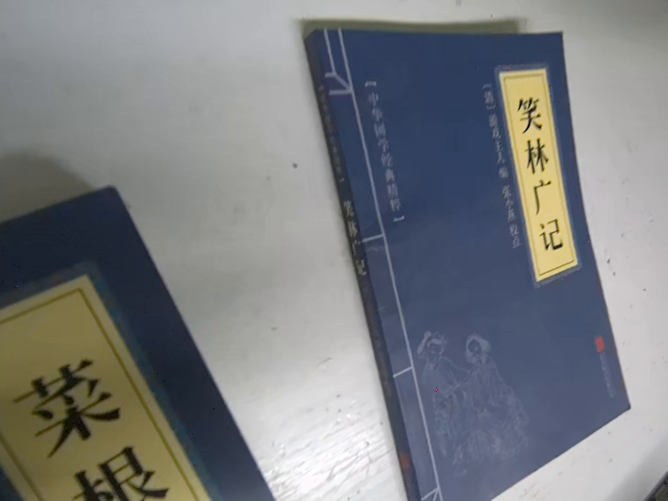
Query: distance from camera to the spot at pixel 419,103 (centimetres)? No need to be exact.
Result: 19 cm
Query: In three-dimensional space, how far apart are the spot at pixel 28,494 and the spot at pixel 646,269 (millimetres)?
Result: 344 mm
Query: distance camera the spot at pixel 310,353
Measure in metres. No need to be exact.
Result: 0.18 m
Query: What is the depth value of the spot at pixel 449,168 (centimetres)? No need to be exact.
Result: 20 cm
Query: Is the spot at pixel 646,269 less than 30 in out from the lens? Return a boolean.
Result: true
